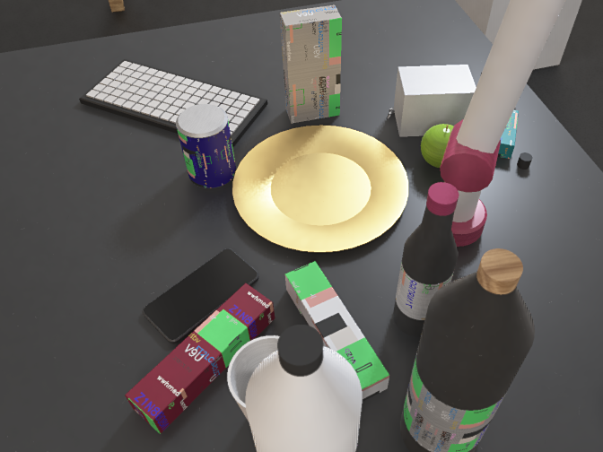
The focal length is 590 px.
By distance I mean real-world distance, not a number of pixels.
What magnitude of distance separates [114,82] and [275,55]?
300 mm

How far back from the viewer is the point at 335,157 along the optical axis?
0.940 metres

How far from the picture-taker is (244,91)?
1065 millimetres

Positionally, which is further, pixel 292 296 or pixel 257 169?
pixel 257 169

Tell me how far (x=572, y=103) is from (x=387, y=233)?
152.1 centimetres

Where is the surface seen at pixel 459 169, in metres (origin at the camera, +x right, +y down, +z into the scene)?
(0.196, -0.070, 0.719)

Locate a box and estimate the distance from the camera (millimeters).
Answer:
(336, 325), 703 millimeters

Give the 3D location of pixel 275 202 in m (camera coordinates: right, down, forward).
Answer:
(-0.038, -0.036, 0.881)

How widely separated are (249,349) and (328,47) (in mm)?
508

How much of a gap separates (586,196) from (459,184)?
271 millimetres

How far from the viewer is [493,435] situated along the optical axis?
2.125ft

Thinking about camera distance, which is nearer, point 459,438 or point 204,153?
point 459,438

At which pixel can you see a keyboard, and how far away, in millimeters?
[168,98], 1030 millimeters

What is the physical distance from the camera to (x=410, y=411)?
0.589m

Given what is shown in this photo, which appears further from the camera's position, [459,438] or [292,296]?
[292,296]

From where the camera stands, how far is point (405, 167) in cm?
92.7

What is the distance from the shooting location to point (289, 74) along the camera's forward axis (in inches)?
36.52

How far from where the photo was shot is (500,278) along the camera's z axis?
0.410 metres

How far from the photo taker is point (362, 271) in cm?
79.9
